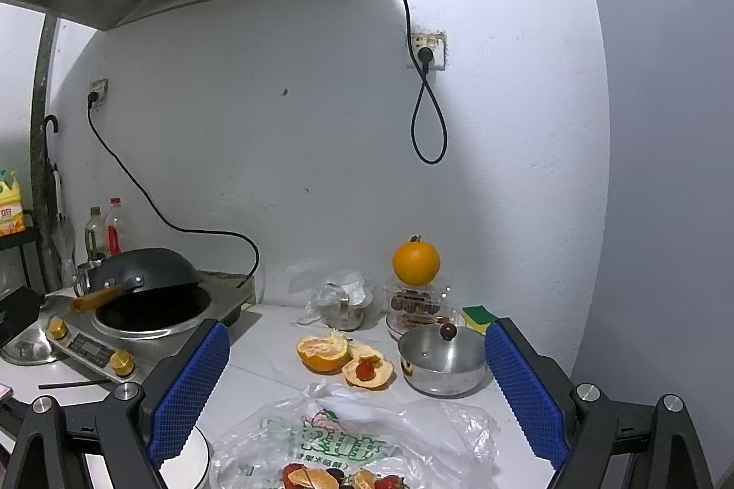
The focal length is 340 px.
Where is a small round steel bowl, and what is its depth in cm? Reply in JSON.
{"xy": [443, 358], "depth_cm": 53.2}
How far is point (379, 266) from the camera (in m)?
0.817
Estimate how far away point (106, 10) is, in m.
0.664
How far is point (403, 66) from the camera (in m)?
0.729
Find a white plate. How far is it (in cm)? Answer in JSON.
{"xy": [184, 472], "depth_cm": 30.2}
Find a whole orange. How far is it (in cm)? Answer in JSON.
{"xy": [415, 260], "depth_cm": 65.0}
